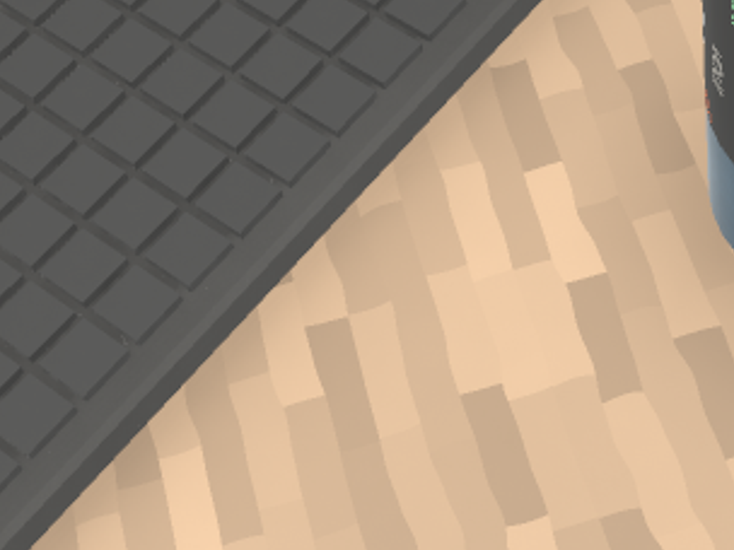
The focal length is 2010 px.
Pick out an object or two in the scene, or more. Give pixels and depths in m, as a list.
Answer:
- keyboard [162,131]: 0.534 m

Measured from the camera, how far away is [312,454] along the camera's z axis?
49.6 centimetres

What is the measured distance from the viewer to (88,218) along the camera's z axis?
0.53 meters

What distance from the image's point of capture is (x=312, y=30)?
0.54 metres

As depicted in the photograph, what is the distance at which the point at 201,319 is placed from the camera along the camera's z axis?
1.656ft
